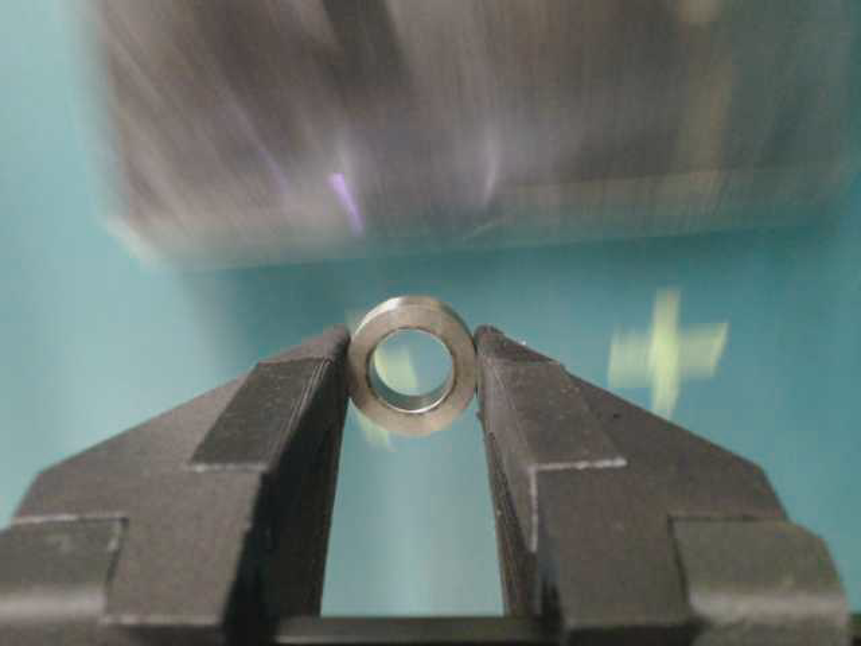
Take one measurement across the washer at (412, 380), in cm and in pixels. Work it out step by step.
True span ≈ 2.6 cm
Edge pixels: (412, 296), (412, 435)
Apparent span = 435 - 296 = 139 px
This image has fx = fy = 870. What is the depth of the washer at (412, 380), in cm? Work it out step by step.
Distance = focal length × true span / apparent span = 870 × 2.6 / 139 = 16.3 cm
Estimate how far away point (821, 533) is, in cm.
23.4
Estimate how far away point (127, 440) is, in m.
0.096
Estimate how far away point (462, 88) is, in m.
0.185
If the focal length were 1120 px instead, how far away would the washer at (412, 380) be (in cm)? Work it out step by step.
Distance = focal length × true span / apparent span = 1120 × 2.6 / 139 = 20.9 cm
